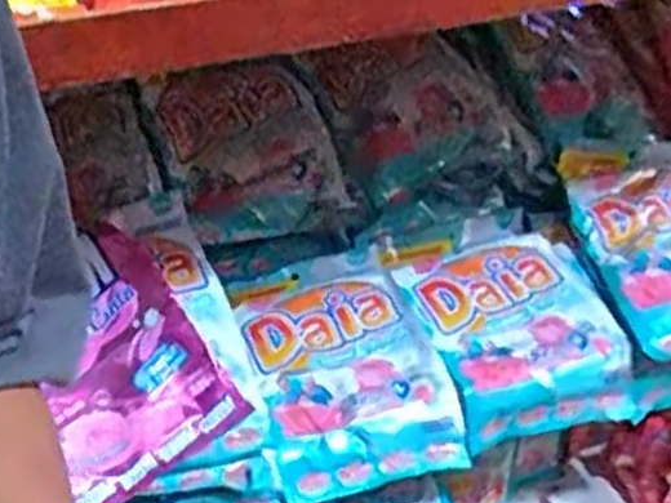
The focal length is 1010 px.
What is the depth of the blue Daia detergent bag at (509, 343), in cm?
83.0
